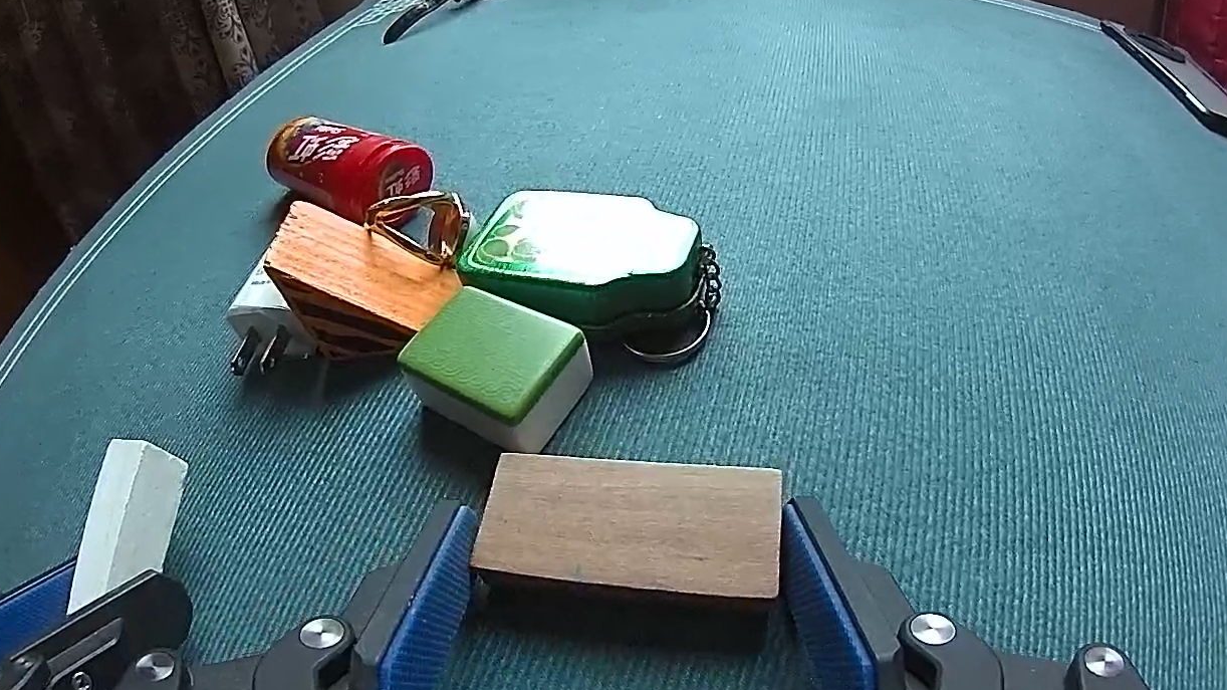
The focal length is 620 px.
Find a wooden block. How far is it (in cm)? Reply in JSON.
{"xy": [647, 527], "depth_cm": 11.4}
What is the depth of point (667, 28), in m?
0.314
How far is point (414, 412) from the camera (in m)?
0.156
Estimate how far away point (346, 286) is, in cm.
15.4
